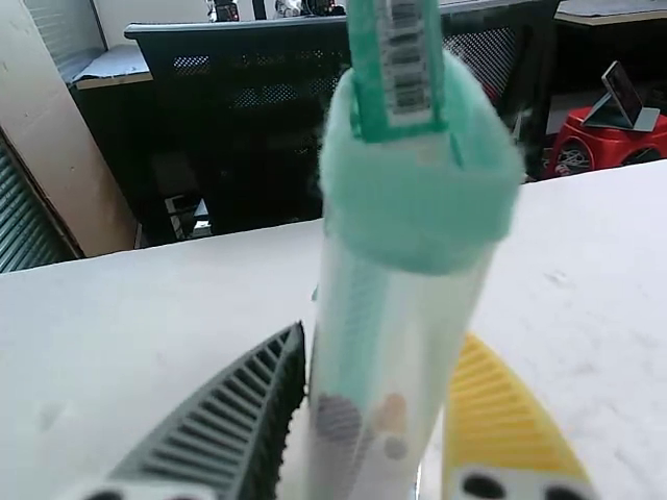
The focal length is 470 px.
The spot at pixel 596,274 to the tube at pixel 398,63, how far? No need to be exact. Looks like 14 in.
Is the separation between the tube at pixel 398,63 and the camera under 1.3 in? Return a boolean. false
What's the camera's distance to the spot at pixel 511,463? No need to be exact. 3 in.
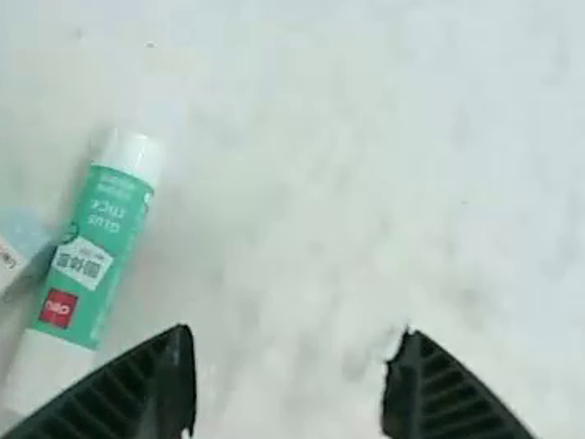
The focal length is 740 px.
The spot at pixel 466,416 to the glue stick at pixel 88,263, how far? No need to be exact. Looks like 5 in.
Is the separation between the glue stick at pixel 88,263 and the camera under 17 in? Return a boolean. true
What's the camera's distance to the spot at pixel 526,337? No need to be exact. 8 in.
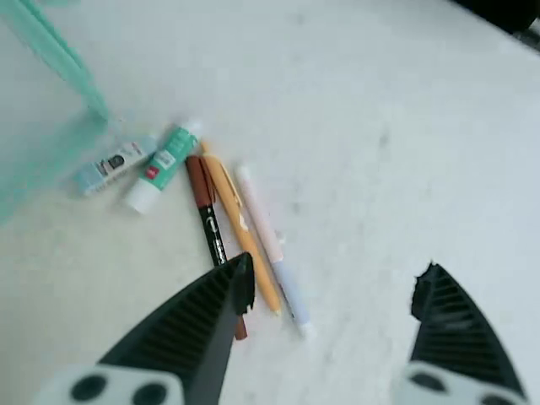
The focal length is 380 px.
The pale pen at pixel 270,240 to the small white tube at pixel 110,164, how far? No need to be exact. Looks like 5 in.
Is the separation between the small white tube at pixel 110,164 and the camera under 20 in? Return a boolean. true
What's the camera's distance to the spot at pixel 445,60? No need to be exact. 14 in.
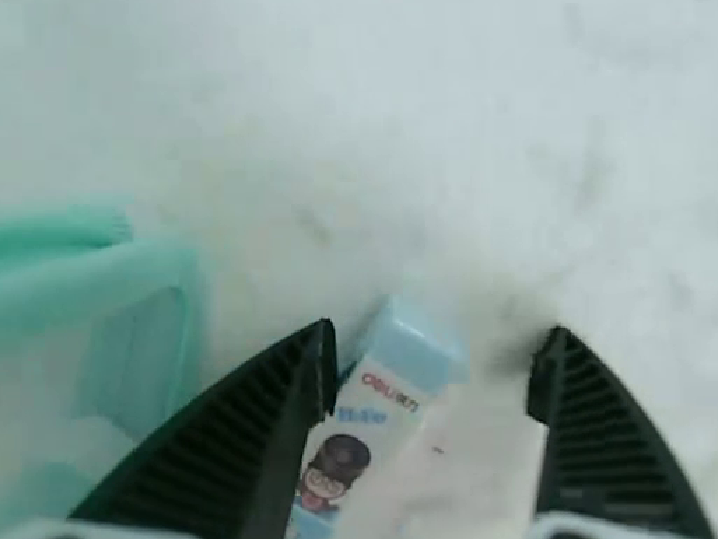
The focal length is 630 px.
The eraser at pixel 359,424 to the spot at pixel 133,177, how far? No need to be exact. Looks like 3 in.
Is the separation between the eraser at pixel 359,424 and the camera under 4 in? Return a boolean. false
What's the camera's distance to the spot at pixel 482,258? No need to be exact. 5 in.
